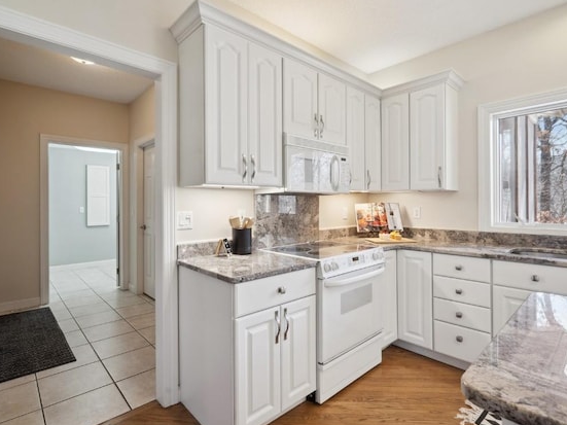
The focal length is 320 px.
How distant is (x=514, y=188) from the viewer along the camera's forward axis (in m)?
2.83

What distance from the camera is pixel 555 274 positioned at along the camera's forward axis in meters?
2.08

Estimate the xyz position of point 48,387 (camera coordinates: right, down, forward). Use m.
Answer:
(-1.64, 1.22, 2.18)

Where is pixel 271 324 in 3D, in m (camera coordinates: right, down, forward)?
(-0.07, 0.62, 1.75)

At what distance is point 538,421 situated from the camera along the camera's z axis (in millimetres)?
519

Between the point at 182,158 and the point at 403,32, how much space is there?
7.40 ft

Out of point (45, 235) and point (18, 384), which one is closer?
point (18, 384)

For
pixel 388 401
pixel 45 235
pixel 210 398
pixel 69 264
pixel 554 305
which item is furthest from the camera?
pixel 69 264

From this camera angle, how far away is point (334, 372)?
211 cm

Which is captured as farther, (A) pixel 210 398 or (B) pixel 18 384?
(B) pixel 18 384

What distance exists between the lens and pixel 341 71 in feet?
8.80

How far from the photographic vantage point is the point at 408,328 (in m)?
2.75

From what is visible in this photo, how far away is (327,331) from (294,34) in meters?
2.50

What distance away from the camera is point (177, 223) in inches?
81.3

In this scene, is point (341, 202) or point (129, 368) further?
point (341, 202)

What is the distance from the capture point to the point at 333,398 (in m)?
2.11

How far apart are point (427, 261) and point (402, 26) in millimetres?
1995

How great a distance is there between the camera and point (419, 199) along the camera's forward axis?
3298 millimetres

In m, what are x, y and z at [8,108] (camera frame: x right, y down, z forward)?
(-3.22, -1.22, 3.62)

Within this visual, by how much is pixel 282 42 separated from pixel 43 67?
276 cm

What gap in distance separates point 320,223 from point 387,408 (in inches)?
63.4

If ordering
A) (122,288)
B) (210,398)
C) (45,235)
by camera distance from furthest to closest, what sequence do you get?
(122,288) > (45,235) > (210,398)

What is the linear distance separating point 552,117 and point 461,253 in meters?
1.40
